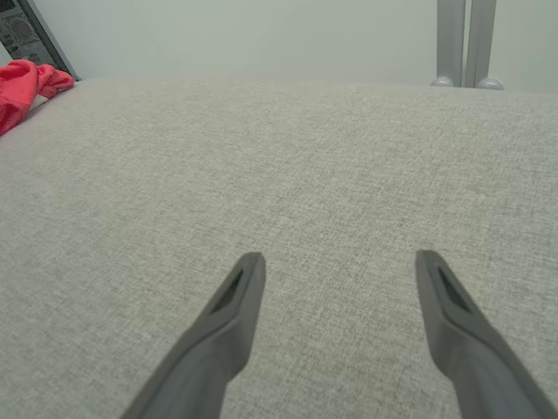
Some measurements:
What depth does the camera see pixel column 242, row 226 at? Tell me briefly.
=> That's 19.6 centimeters.
Estimate how far from the lens pixel column 407, row 298 is. Tell me briefly.
=> Its depth is about 13.9 centimeters.
What's the depth of pixel column 252, row 406 in this frame? Tell me briefly.
=> 12.6 centimeters.
So which is further, pixel column 430, row 182 or pixel column 116, row 89? Tell me briefly.
=> The farther one is pixel column 116, row 89.
how far away is pixel column 375, row 27 from the camera in this shot
Tell me briefly.
=> Looks like 58.6 centimeters.
Looking at this photo, what's the depth of pixel column 48, row 365? Tell me briefly.
=> Looks like 16.5 centimeters.
